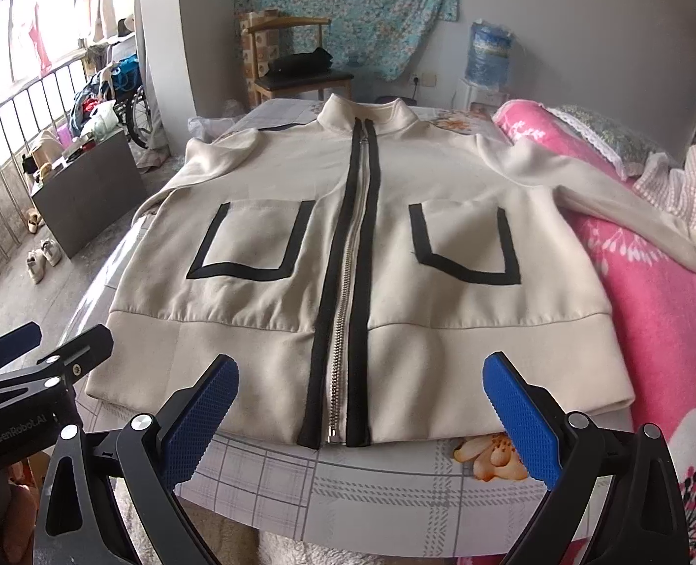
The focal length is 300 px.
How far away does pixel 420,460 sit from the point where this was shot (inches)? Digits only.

7.1

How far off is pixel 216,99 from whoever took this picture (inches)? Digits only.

53.5

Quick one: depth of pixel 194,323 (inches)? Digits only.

8.8

